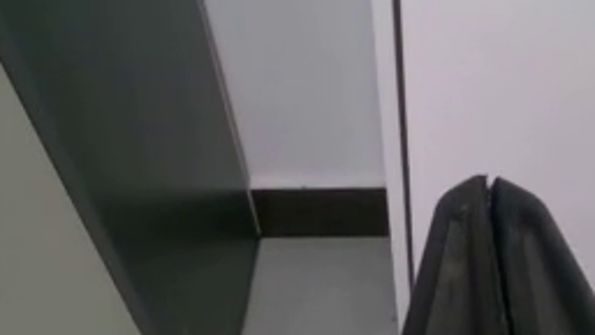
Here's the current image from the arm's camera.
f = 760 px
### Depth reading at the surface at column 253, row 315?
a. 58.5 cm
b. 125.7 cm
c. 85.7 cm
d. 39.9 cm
c

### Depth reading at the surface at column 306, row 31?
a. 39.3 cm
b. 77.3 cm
b

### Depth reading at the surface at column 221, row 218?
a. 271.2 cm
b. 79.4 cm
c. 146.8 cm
b

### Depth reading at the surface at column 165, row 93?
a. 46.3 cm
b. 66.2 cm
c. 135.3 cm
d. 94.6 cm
b

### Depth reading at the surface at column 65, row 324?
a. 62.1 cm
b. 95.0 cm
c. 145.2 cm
a

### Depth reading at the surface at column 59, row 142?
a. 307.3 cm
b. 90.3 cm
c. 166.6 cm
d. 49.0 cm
d

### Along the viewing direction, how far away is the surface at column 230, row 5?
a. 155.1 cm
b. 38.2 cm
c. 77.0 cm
c

